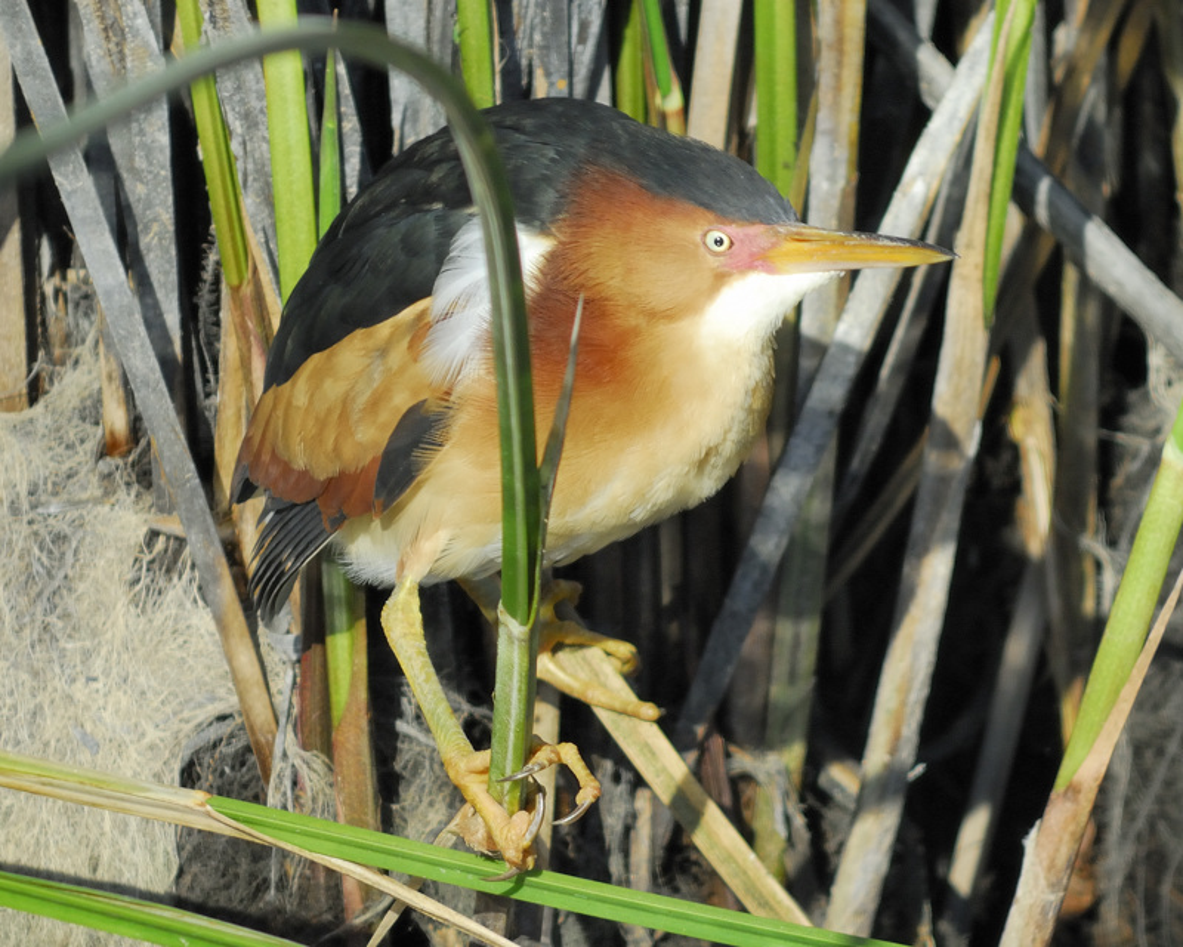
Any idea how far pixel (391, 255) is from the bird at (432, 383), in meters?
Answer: approximately 0.038 meters
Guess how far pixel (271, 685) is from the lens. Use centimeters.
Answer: approximately 50.9 centimeters
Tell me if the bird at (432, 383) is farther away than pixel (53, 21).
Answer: no
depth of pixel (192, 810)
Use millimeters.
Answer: approximately 387 millimeters
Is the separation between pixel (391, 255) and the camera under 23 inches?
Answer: yes
